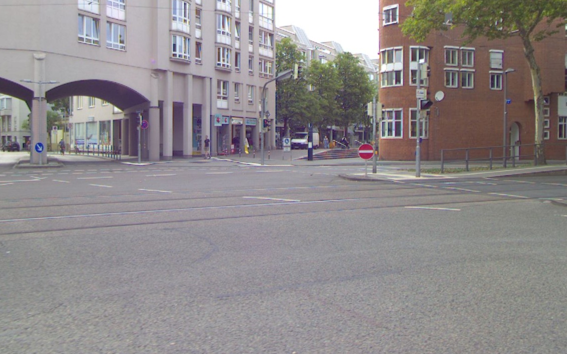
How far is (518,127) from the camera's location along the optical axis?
1878 inches

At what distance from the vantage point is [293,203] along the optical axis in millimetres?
11137

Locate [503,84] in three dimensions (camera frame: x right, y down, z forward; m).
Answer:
(19.10, -7.95, 46.46)

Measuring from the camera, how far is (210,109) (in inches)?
1624

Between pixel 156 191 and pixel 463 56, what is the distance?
3833cm

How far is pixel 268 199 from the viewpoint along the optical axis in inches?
466

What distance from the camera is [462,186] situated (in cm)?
1550

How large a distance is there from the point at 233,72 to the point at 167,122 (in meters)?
10.2

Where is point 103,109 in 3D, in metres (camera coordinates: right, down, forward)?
(-19.13, -6.85, 49.82)

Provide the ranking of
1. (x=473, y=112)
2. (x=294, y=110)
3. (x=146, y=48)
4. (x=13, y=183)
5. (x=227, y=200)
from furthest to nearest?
1. (x=294, y=110)
2. (x=473, y=112)
3. (x=146, y=48)
4. (x=13, y=183)
5. (x=227, y=200)

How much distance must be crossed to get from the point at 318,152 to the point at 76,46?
22436 millimetres

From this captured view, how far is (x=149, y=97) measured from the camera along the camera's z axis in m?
35.2

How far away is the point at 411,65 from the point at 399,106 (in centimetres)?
329

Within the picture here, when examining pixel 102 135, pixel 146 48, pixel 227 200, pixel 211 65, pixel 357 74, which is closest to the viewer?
pixel 227 200

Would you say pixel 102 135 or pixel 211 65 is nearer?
pixel 211 65

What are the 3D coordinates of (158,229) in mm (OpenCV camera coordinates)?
(-1936, 786, 7488)

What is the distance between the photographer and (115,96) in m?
41.7

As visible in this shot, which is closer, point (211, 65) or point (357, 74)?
point (211, 65)

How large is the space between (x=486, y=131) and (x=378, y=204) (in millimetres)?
38155

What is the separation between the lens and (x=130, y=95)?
3803 cm

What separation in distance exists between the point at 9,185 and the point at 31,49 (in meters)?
15.4

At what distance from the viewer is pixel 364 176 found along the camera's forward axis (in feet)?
62.6
